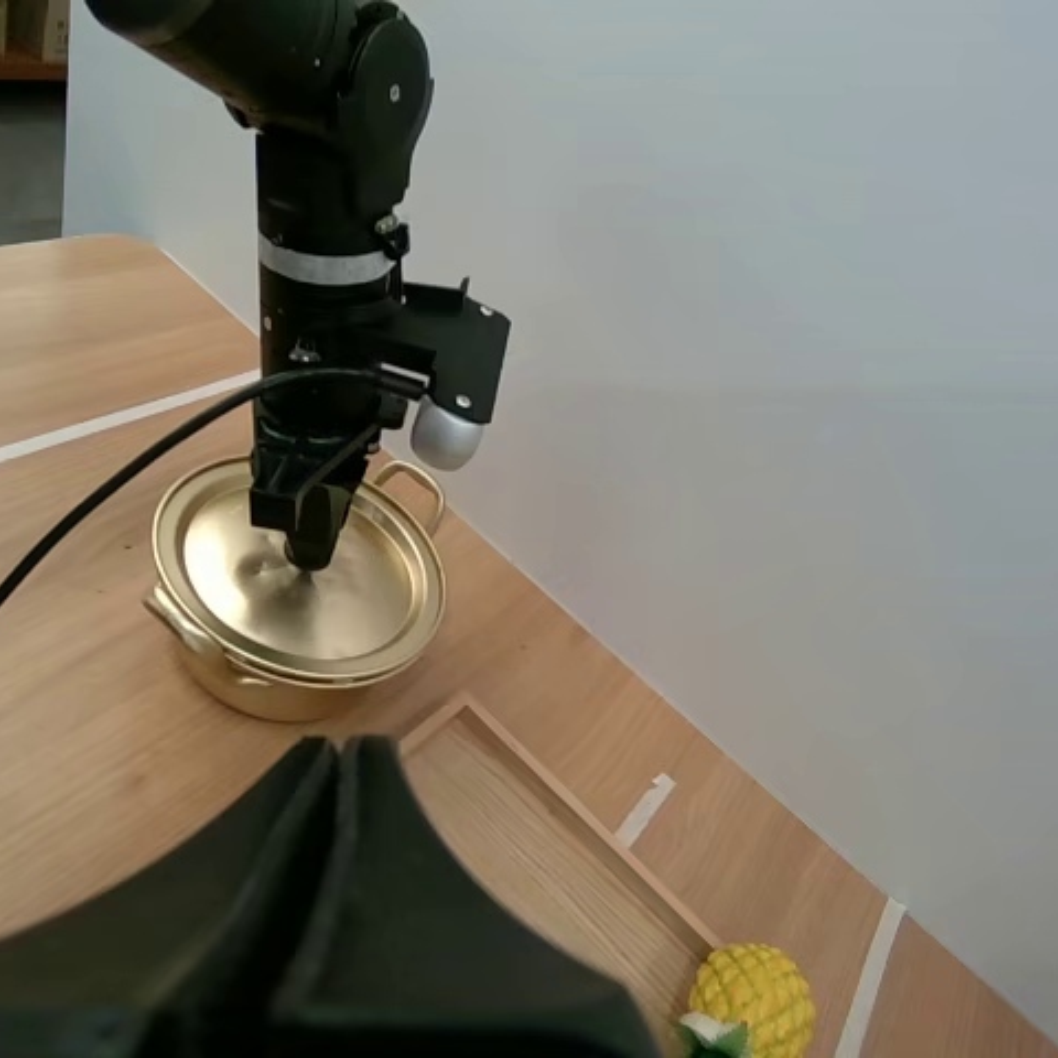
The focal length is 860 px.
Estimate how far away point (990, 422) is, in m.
0.43
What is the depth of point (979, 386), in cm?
42.9
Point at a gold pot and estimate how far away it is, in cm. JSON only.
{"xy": [263, 686], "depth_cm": 44.7}
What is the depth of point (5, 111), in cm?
217.5
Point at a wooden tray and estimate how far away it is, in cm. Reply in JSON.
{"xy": [536, 827], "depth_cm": 49.5}
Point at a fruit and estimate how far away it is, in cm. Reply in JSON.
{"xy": [746, 1003], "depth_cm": 40.4}
